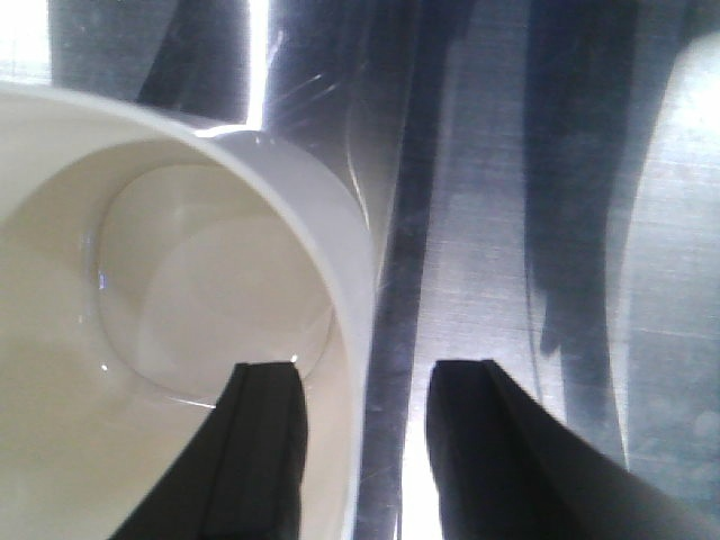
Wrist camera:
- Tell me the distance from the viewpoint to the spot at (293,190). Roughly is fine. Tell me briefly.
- From the lens, the spot at (293,190) is about 10 cm away.
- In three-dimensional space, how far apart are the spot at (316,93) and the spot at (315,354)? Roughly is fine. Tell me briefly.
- From the spot at (316,93) to the spot at (315,354) it is 10 cm.
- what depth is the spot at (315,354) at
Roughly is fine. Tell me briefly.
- From where the picture was taken, the spot at (315,354) is about 21 cm away.
